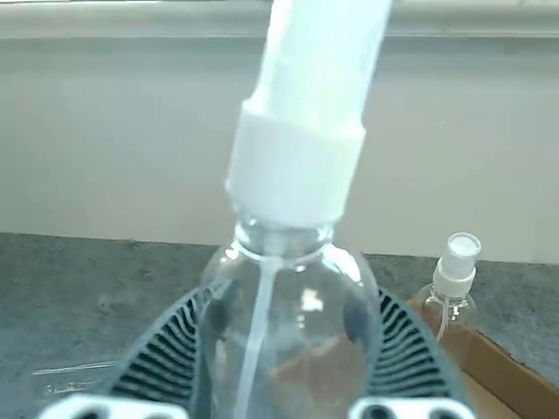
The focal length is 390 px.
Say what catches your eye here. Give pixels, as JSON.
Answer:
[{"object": "bottle", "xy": [298, 332]}]

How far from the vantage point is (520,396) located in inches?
10.76

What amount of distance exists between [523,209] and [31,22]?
51.7cm

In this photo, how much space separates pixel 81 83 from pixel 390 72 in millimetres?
312

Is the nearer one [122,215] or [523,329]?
[523,329]

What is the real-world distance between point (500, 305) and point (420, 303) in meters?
0.163

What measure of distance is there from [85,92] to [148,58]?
8.4cm

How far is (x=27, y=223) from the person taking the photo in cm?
51.1

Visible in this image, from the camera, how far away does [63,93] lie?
41.8 cm

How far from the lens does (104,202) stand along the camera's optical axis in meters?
0.480

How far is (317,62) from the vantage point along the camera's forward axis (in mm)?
65

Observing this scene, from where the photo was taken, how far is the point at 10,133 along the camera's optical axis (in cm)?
45.1

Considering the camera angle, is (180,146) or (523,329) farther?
(180,146)

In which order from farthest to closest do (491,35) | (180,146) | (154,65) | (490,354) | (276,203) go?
1. (180,146)
2. (154,65)
3. (491,35)
4. (490,354)
5. (276,203)

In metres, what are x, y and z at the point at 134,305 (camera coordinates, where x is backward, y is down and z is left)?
(-0.394, 0.095, 0.154)

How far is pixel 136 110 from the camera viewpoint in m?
0.416

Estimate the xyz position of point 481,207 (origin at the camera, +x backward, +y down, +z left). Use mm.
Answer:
(-421, -3, -204)

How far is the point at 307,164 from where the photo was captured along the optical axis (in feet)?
0.232
